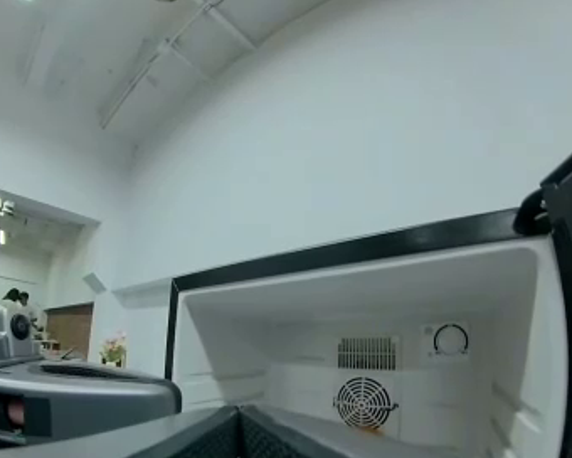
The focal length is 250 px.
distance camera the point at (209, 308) 1.1 feet
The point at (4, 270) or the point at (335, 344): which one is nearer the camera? The point at (335, 344)
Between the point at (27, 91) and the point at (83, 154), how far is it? 3.3 feet
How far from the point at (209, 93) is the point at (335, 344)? 7.7 feet
